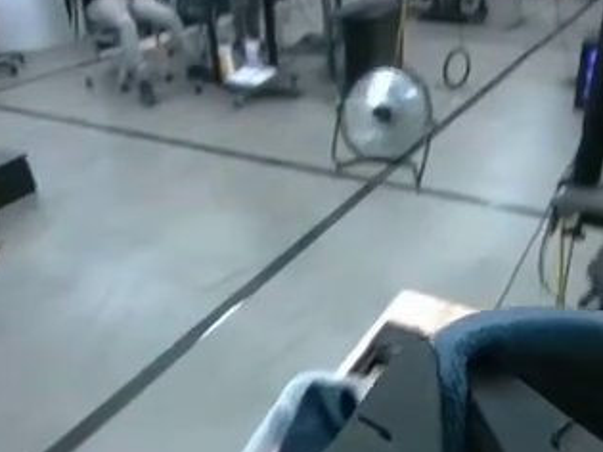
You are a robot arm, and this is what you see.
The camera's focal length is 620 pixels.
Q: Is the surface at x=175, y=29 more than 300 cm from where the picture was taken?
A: yes
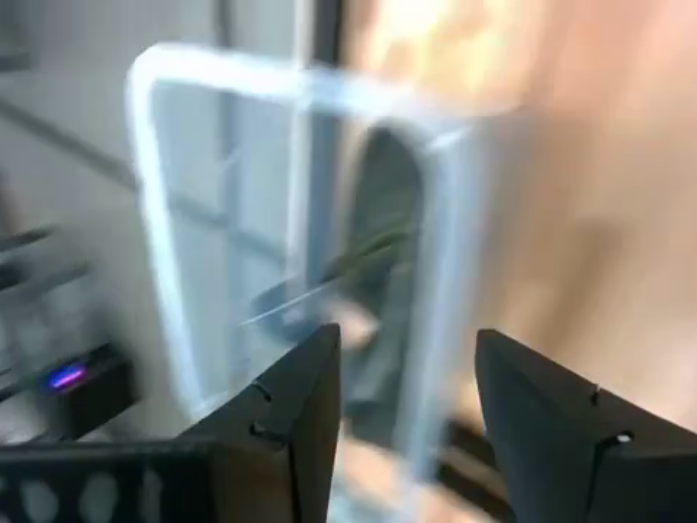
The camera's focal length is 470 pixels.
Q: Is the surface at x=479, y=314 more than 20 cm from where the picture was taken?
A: yes
